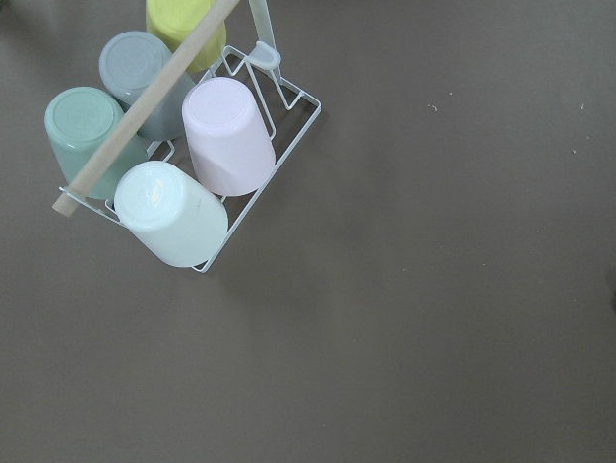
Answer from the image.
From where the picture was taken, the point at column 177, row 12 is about thirty-eight centimetres away.
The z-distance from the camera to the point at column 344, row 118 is fifty-two centimetres.
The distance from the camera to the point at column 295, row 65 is fifty-three centimetres.
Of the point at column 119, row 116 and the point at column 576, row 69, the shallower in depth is the point at column 119, row 116.
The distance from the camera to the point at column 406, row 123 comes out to fifty-one centimetres.
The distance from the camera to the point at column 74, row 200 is thirty-three centimetres.
